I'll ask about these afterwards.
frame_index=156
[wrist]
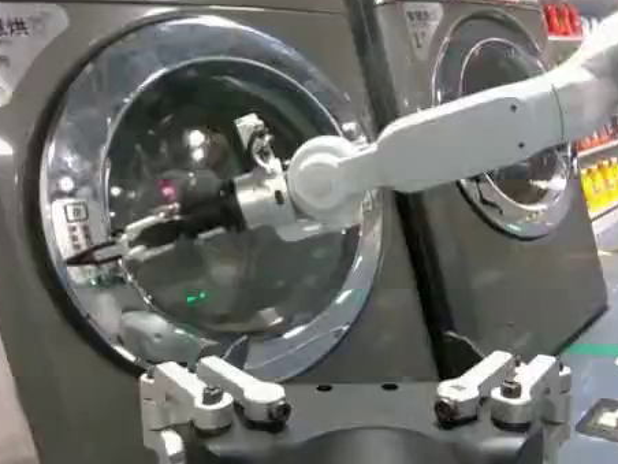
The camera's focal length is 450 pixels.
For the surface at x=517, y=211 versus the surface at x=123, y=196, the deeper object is the surface at x=517, y=211.
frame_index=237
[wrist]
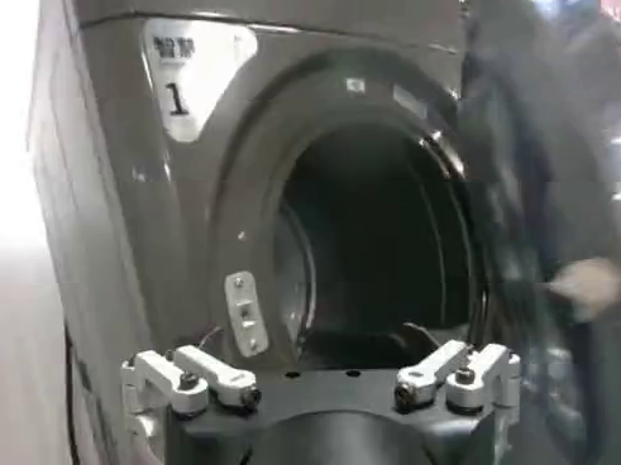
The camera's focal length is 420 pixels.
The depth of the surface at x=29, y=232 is 112 centimetres.
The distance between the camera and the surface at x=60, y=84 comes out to 49 centimetres.
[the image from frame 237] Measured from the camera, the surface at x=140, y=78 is 40 centimetres away.
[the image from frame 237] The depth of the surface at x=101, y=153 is 41 centimetres.
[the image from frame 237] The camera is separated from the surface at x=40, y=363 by 110 centimetres.
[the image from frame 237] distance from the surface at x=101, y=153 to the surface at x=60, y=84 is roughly 15 centimetres
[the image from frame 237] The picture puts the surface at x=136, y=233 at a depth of 40 centimetres.
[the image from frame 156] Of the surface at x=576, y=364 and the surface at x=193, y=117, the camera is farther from the surface at x=576, y=364.
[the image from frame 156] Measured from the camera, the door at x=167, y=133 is 68 centimetres away.
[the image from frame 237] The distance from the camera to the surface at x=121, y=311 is 47 centimetres.
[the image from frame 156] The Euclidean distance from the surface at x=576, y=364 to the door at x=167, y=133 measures 102 centimetres.
